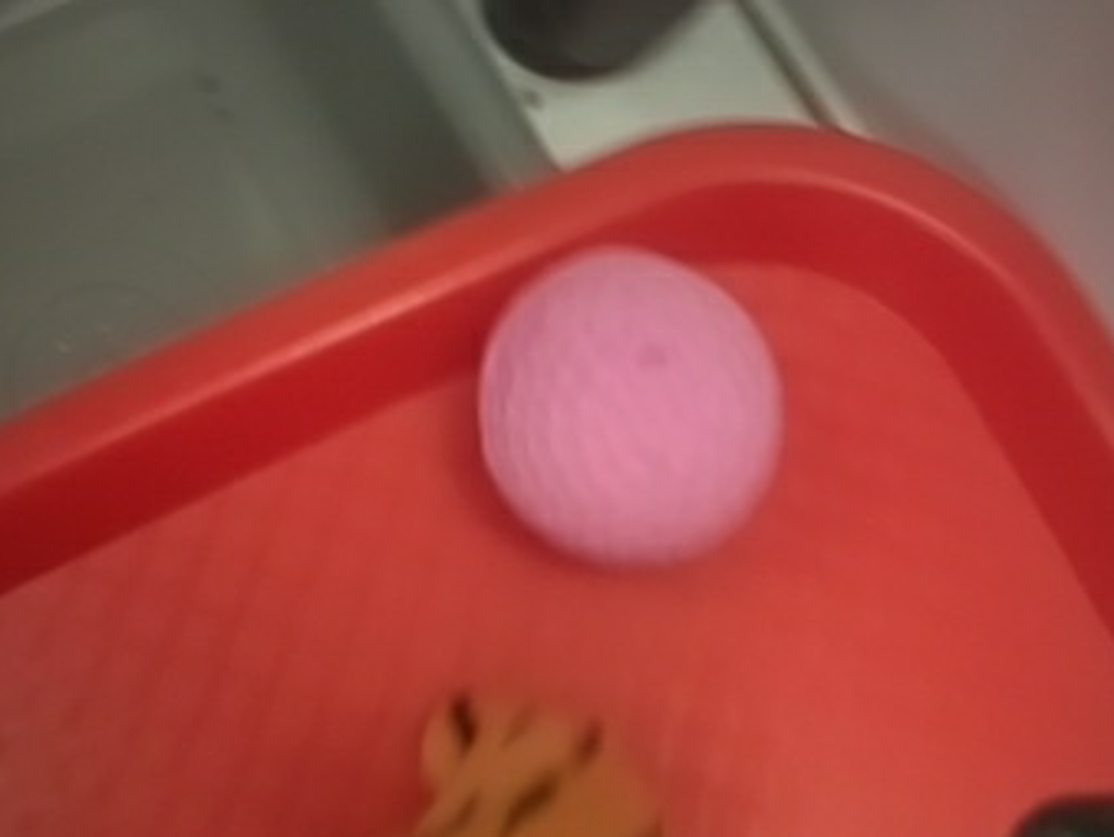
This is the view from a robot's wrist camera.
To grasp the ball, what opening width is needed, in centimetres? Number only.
3.7
